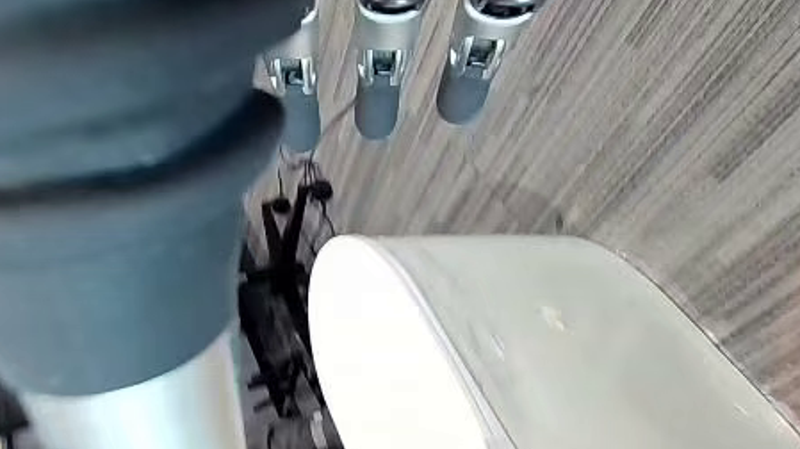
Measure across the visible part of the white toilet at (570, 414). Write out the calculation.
Physical size ≈ 54.0 cm
Opposite edges: (332, 414), (781, 414)
Size in the image = 781 - 332 = 449 px
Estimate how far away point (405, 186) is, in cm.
123.5
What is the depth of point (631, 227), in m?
0.751
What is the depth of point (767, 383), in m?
0.628
